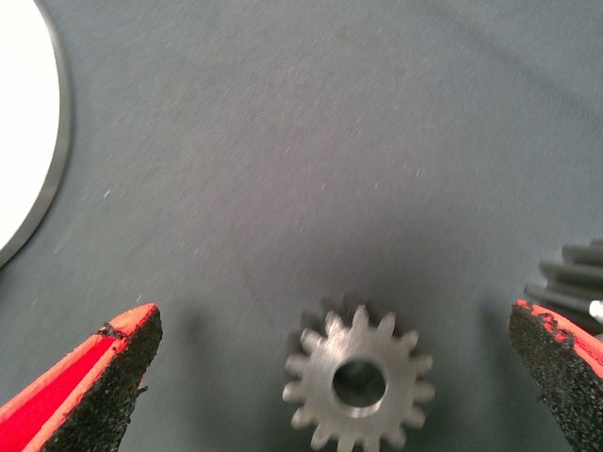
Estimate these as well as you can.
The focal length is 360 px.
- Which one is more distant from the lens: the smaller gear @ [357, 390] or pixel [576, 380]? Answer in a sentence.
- Ranking the smaller gear @ [357, 390] and pixel [576, 380] by depth, the farther comes out as the smaller gear @ [357, 390].
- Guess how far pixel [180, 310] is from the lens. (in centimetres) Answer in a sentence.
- Looking through the camera, pixel [180, 310] is about 12.5 centimetres away.
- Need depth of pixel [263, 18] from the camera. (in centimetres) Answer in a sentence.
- Pixel [263, 18] is at a depth of 12.5 centimetres.
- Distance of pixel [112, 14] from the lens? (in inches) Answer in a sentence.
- The camera sees pixel [112, 14] at a depth of 4.8 inches.
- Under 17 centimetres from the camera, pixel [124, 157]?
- Yes.
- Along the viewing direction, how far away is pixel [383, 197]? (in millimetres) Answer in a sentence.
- The distance between the lens and pixel [383, 197] is 127 millimetres.
